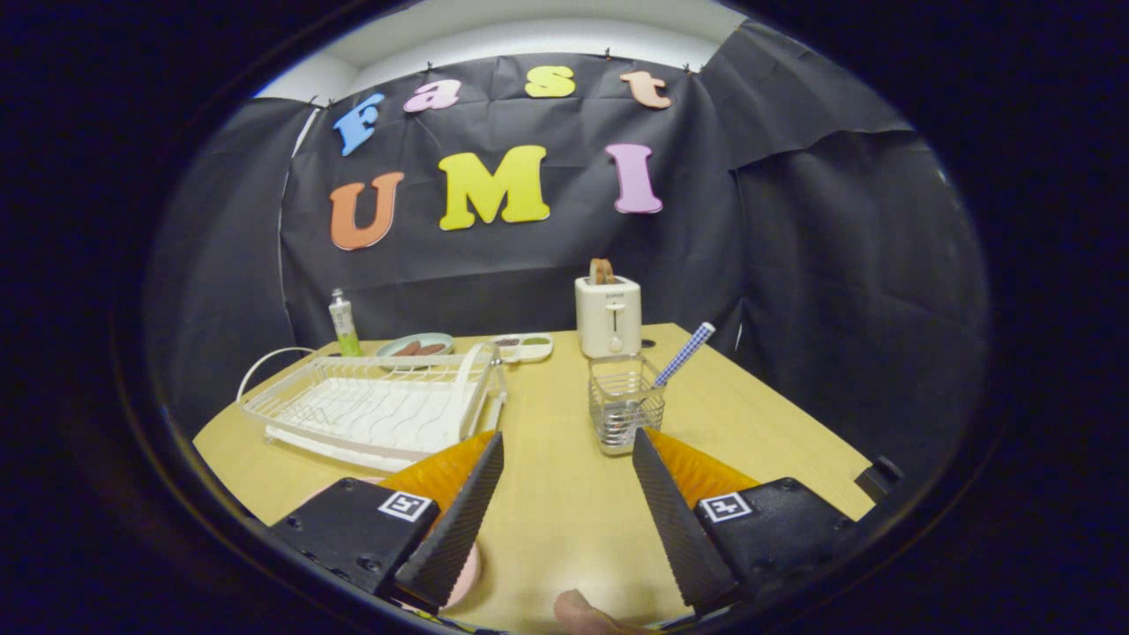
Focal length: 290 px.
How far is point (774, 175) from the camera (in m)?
0.587
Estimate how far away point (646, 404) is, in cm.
29.6
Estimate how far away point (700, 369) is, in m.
0.495
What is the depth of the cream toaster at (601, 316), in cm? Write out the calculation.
Physical size ≈ 12.4 cm
Opposite edges: (577, 317), (641, 316)
Size in pixels = sqrt((641 - 577)^2 + (317 - 316)^2) = 64 px
Distance from the camera = focal length * physical size / size in pixels = 290 * 12.4 / 64 = 56.2 cm
